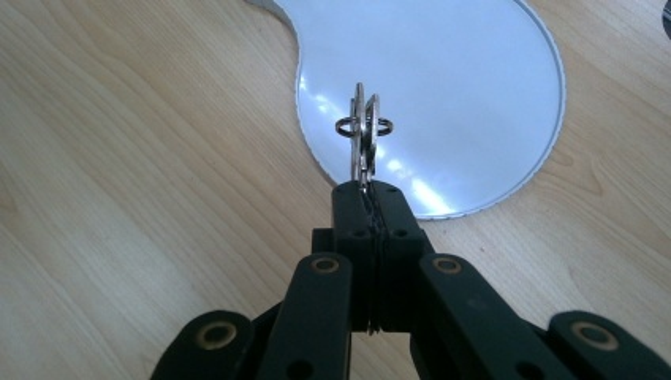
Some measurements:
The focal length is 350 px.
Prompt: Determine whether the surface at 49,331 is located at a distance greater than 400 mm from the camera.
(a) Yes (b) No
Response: b

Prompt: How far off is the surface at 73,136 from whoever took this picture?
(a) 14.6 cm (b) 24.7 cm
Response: b

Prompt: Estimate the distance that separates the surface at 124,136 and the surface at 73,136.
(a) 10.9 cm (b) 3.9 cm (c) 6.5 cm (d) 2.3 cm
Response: b

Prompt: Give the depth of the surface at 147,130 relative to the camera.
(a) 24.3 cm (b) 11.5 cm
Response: a

